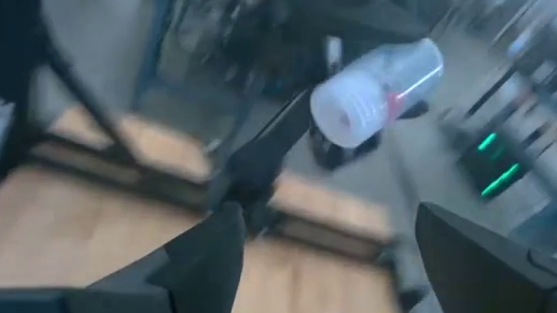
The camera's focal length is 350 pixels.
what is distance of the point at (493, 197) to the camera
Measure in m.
Roughly 3.046m from the viewpoint.
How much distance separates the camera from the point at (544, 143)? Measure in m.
Roughly 2.975m from the viewpoint.
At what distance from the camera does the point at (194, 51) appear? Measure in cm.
The camera is 247.4cm from the point at (194, 51).
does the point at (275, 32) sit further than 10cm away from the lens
Yes
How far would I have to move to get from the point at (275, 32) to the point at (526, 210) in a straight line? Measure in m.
Somewhere around 3.644m.
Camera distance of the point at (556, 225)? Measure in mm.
About 2664mm.
